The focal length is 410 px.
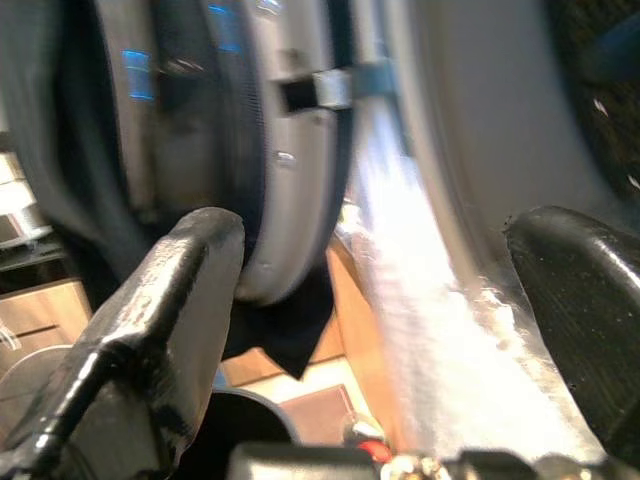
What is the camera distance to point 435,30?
16.3 centimetres

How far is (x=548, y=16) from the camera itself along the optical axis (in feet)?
0.57

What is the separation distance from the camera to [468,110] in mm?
169

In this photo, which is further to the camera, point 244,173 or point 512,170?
point 244,173

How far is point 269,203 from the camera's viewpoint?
234 mm

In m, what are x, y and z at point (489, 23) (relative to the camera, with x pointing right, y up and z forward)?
(0.069, 0.087, 0.166)

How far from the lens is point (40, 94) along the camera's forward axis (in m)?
0.21

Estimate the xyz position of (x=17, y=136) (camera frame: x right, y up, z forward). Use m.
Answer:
(-0.163, 0.053, 0.218)

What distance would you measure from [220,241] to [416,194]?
13.4 cm

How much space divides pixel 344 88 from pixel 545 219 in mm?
127

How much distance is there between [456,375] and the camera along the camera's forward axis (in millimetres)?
170

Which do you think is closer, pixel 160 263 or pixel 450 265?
pixel 160 263

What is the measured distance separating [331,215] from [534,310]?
5.94 inches

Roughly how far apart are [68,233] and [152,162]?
0.07 meters

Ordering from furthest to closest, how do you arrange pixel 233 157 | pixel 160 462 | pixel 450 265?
pixel 233 157, pixel 450 265, pixel 160 462

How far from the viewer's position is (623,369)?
0.07 m

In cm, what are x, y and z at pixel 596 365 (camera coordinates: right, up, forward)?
(4.8, -2.3, 7.0)

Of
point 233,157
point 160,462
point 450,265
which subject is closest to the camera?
point 160,462

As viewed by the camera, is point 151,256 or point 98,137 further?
point 98,137

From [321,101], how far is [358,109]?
0.060ft

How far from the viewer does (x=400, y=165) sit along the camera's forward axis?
0.662 feet

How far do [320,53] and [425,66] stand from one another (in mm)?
49

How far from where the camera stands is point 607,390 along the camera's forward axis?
68 mm
